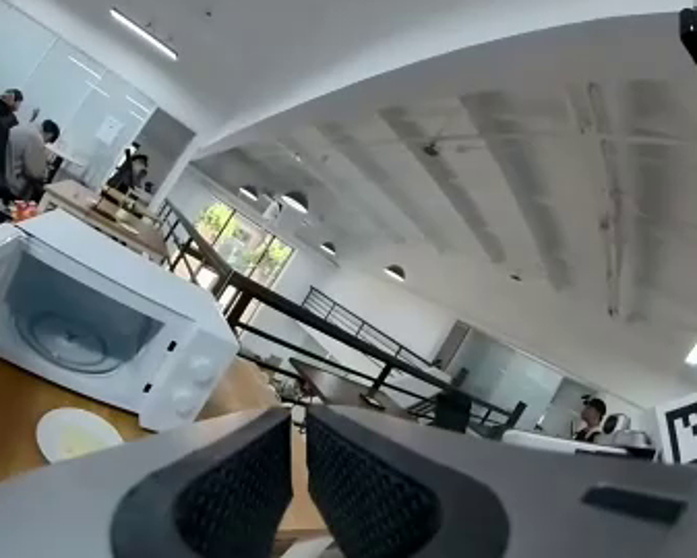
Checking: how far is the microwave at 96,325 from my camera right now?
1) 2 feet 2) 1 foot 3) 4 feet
1
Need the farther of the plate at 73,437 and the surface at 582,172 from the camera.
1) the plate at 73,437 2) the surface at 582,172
2
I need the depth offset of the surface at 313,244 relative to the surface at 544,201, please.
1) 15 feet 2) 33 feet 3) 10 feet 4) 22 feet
3
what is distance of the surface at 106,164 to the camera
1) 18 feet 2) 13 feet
2
